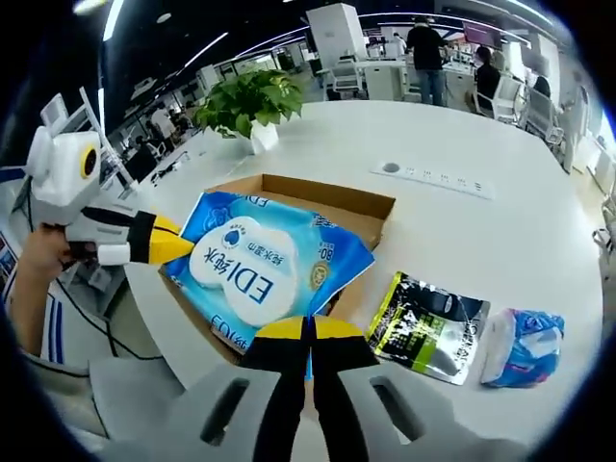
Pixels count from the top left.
The surface at (401, 75) is how far from the camera in centimeters?
211.9cm
How far apart, point to point, are the surface at (254, 133) and the surface at (433, 164) in centimeters?
54.1cm
Say the depth of the surface at (337, 156). Use centimeters.
51.7cm
